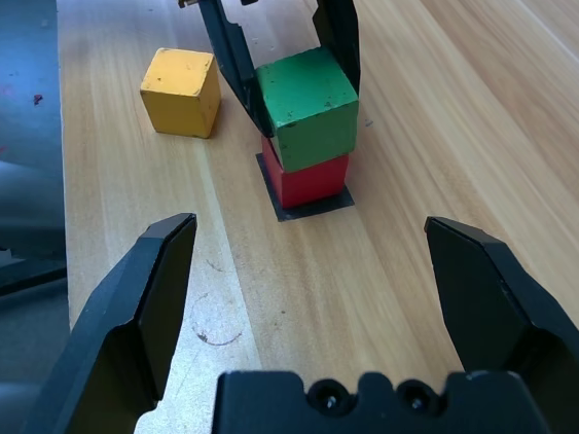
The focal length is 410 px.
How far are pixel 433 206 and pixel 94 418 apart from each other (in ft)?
0.74

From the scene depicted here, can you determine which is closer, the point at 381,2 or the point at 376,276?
the point at 376,276

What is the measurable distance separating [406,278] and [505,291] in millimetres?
143

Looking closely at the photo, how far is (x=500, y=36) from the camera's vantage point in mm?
338

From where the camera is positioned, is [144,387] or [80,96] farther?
[80,96]

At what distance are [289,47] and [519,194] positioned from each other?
20.0cm

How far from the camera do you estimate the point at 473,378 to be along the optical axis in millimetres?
63

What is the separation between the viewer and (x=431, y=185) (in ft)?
0.86

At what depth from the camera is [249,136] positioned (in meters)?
0.28

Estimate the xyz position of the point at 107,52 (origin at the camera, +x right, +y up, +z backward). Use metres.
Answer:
(-0.144, 0.130, -0.312)

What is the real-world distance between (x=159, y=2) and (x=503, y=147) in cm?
30.2

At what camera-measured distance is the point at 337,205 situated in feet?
0.82

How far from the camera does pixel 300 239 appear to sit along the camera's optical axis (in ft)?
0.79

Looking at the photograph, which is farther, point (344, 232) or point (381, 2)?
point (381, 2)

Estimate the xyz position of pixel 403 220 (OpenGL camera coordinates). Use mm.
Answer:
(69, -2, -249)

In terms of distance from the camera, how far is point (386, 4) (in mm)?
355

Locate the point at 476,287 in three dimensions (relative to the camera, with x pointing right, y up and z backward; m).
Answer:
(0.046, -0.017, -0.101)

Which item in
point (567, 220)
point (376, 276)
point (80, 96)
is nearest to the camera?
point (376, 276)

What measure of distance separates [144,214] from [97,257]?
36 millimetres

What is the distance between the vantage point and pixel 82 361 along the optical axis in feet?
0.23

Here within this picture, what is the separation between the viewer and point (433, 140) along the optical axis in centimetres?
28.1

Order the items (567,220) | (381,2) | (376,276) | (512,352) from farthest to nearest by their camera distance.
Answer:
(381,2)
(567,220)
(376,276)
(512,352)

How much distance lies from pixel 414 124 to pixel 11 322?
102.1 centimetres
